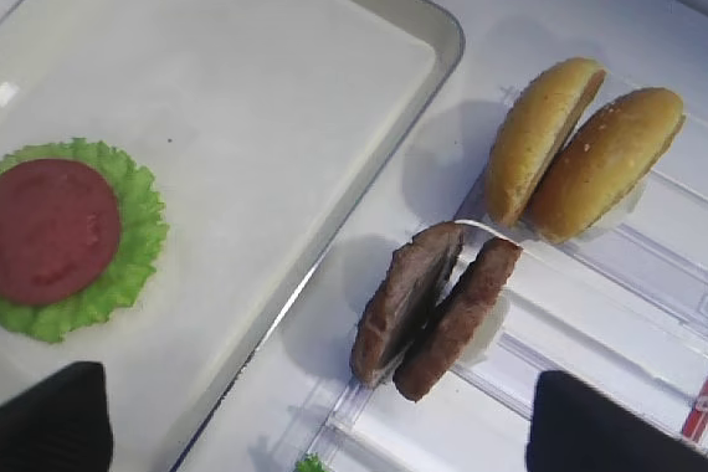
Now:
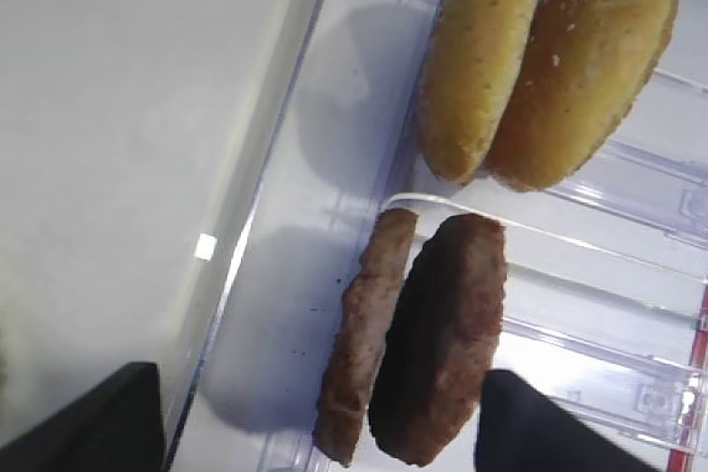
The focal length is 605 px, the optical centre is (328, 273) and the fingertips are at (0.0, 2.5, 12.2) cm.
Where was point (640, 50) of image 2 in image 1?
[645, 149]
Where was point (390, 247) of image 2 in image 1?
[435, 234]
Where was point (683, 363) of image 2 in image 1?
[676, 429]
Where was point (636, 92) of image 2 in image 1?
[639, 178]
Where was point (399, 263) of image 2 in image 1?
[438, 246]
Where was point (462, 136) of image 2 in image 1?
[507, 182]
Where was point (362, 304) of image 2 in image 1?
[404, 258]
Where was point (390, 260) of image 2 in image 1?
[432, 241]
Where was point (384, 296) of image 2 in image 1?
[421, 258]
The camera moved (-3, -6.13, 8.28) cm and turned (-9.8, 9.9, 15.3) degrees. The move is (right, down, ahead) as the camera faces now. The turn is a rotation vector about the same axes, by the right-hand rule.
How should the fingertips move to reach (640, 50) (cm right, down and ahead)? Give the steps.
Same point in image 1: (645, 149)
Lens distortion: small
Corrected for the turn = (645, 149) rotated by (9.8, -9.9, -15.3) degrees = (481, -17)
Shift in x = 481 - 640 = -159 px
Pixels from centre = 481 - 328 = 153 px
Depth = (focal length · move right - pixels from centre · move ahead) / shift = (605 · (-3) - 153 · 8.28) / (-159) = (-1815 - 1266.84) / (-159) = -3081.84 / (-159) = 19.4 cm
Right of the camera = (x - centre x) · depth / focal length = (640 - 328) · 19.4 / 605 = 10.0 cm
Down from the camera = (y - centre y) · depth / focal length = (50 - 273) · 19.4 / 605 = -7.2 cm
From the fingertips = (right, down, depth) - fingertips = (10.0, -7.2, 19.4) - (0.0, 2.5, 12.2) = (10.0, -9.7, 7.2) cm
Between the fingers? no
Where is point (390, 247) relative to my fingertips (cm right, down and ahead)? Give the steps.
Same point in image 1: (435, 234)
Lens distortion: small
Corrected for the turn = (435, 234) rotated by (9.8, -9.9, -15.3) degrees = (304, 117)
Shift in y = 117 - 247 = -130 px
Pixels from centre = 117 - 273 = -156 px
Depth = (focal length · move down - pixels from centre · move ahead) / shift = (605 · (-6.13) - (-156) · 8.28) / (-130) = (-3708.65 - (-1291.68)) / (-130) = -2416.97 / (-130) = 18.6 cm
Right of the camera = (x - centre x) · depth / focal length = (390 - 328) · 18.6 / 605 = 1.9 cm
Down from the camera = (y - centre y) · depth / focal length = (247 - 273) · 18.6 / 605 = -0.8 cm
From the fingertips = (right, down, depth) - fingertips = (1.9, -0.8, 18.6) - (0.0, 2.5, 12.2) = (1.9, -3.3, 6.4) cm
Between the fingers? no
